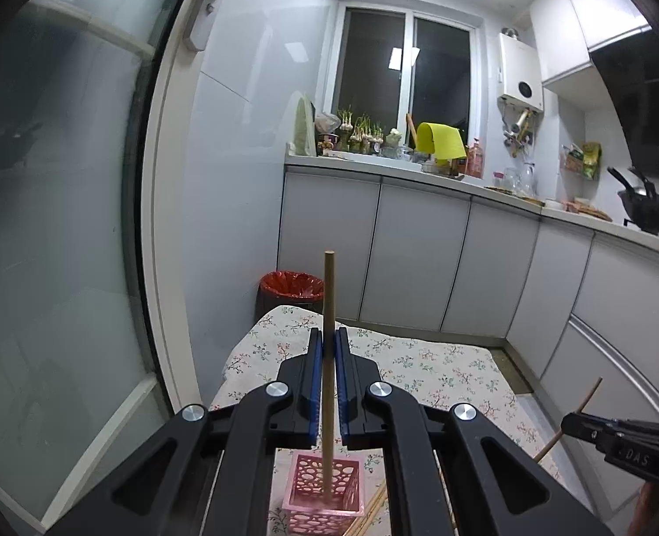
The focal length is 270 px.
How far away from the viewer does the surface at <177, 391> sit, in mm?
Roughly 297 mm.
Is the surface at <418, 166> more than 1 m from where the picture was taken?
Yes.
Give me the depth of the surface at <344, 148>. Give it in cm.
Roughly 155.3 cm.
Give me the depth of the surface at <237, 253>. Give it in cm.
Roughly 76.5 cm.
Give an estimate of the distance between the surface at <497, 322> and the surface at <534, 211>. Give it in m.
Roughly 0.572 m.
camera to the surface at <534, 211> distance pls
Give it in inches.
Roughly 37.9 in.
